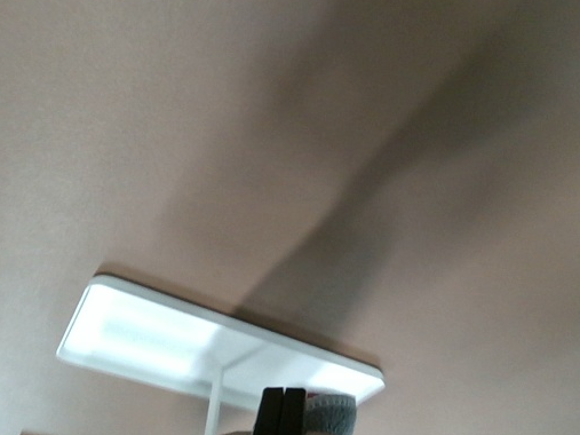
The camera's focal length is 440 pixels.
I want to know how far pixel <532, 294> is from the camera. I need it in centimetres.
28.9 centimeters
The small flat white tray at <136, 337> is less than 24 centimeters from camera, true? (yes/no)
no
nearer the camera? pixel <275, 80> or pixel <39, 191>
pixel <275, 80>
